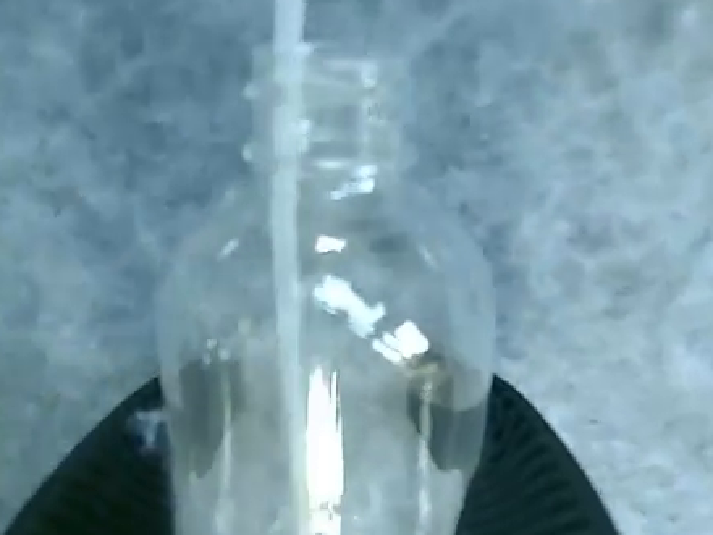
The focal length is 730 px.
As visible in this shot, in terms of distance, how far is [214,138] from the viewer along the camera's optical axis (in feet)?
0.330

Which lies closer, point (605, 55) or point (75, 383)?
point (605, 55)

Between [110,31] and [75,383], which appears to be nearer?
[110,31]

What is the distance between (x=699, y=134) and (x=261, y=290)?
6.2cm

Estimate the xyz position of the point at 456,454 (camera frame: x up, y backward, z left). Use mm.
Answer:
(-25, -99, -13)

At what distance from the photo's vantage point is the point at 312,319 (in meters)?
0.099

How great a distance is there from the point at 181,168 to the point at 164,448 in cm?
3.9

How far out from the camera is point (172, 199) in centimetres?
10.5

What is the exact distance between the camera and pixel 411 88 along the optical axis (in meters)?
0.095

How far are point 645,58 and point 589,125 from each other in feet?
0.035

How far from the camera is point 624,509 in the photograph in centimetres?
12.9

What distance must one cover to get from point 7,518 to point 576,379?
4.15 inches

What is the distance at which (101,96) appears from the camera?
9.9cm

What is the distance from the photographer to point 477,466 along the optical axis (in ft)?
0.317

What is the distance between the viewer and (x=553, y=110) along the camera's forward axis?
0.315ft

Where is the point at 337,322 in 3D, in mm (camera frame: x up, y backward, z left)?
(-7, -99, 3)
